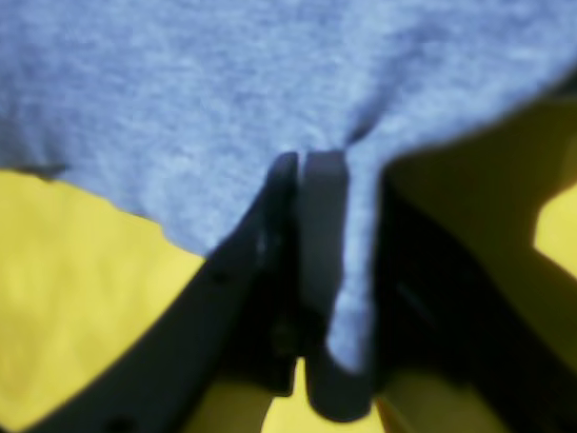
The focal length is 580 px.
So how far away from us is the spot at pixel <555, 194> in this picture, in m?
About 0.101 meters.

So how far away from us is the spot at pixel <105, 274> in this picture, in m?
About 0.180 meters.

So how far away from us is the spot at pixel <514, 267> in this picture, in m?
About 0.106 meters.

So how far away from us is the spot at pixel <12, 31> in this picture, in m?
About 0.168 meters.

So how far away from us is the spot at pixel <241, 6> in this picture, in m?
About 0.128 meters.

